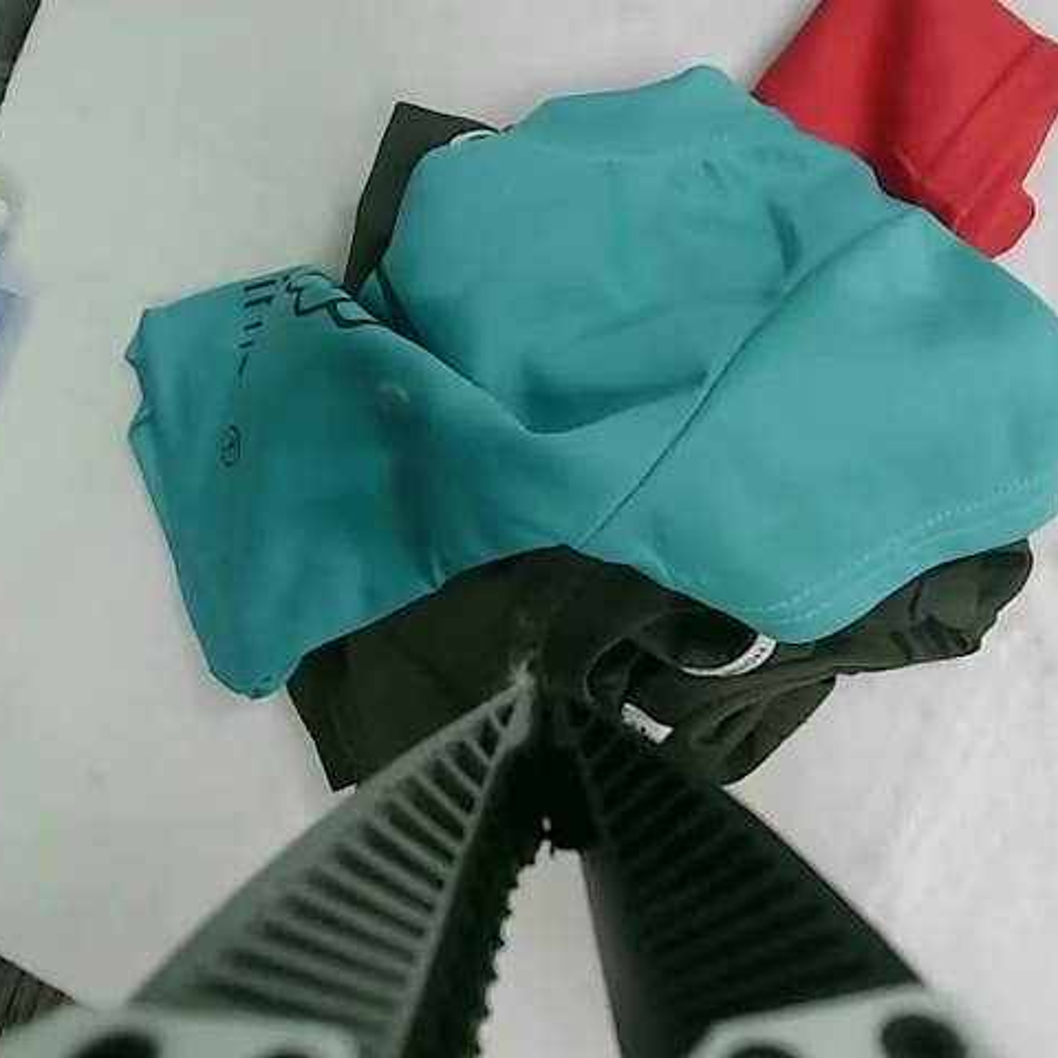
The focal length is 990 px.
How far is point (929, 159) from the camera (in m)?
0.27
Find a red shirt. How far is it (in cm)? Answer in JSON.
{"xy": [944, 93], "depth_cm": 26.9}
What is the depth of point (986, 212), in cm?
26.6
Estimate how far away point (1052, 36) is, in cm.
28.3
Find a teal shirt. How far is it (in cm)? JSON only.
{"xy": [699, 362], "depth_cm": 22.2}
